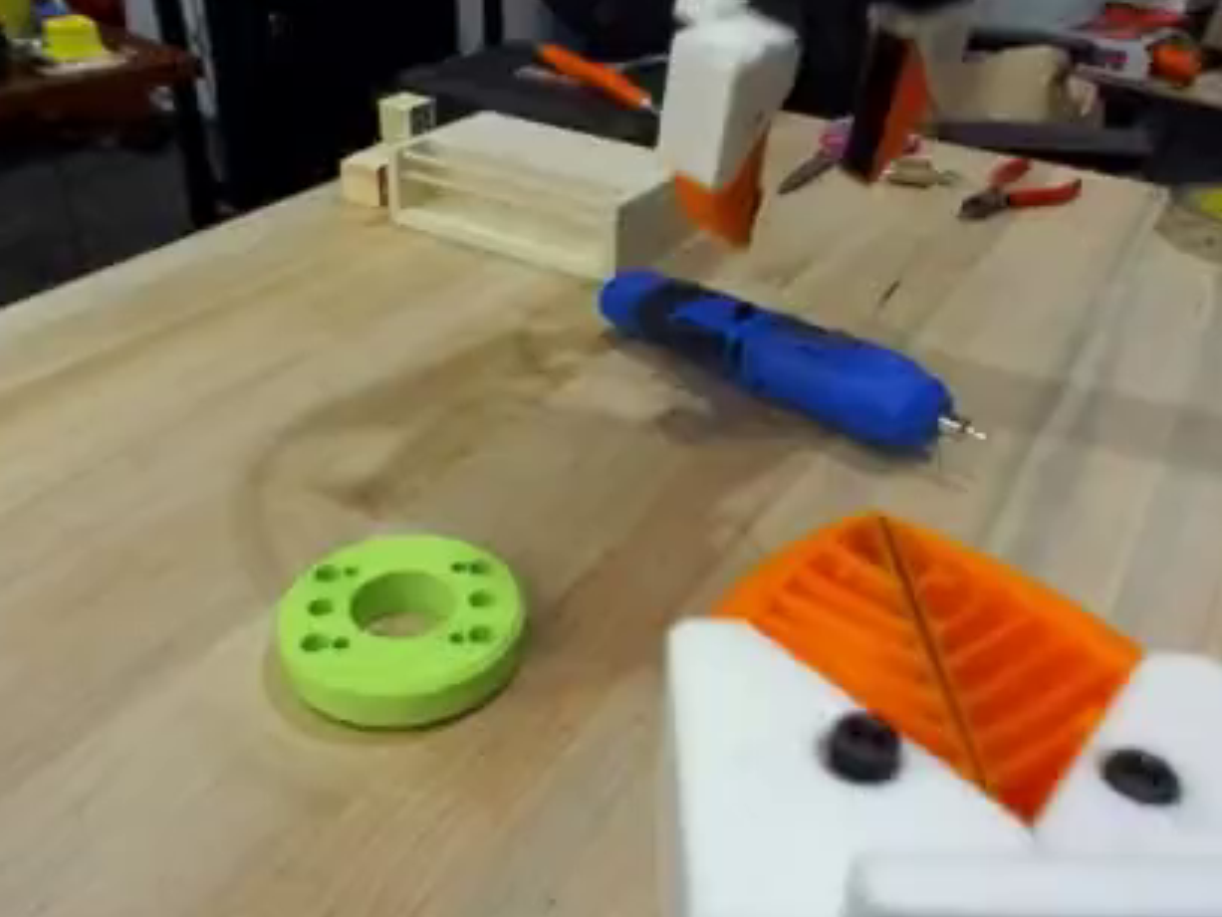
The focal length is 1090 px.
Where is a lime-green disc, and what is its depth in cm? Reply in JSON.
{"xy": [404, 610], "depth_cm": 41.4}
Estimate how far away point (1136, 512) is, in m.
0.497
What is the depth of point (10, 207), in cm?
301.0
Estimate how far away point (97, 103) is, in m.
1.420
